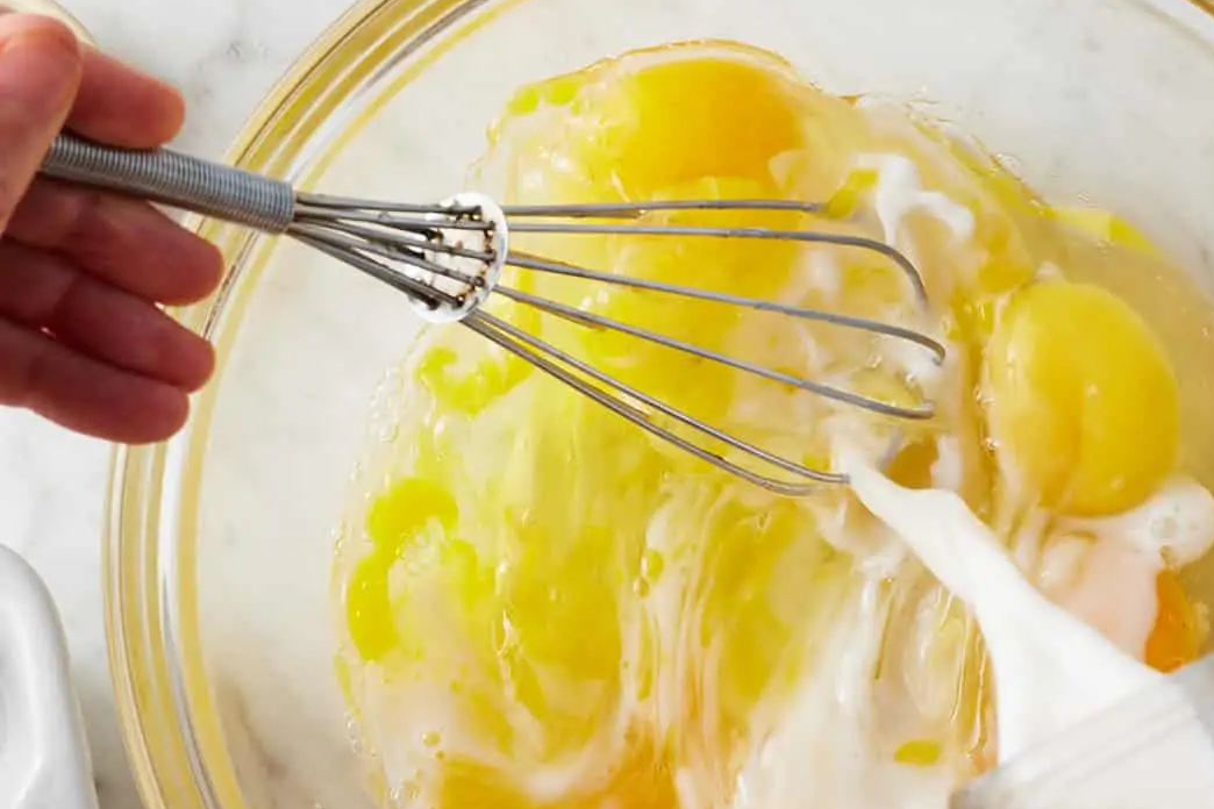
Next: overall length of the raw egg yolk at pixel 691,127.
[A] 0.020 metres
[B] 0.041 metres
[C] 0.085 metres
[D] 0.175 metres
[B] 0.041 metres
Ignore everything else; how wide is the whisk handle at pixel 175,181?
0.008 metres
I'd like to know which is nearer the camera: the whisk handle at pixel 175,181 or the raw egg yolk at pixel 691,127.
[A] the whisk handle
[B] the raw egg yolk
[A] the whisk handle
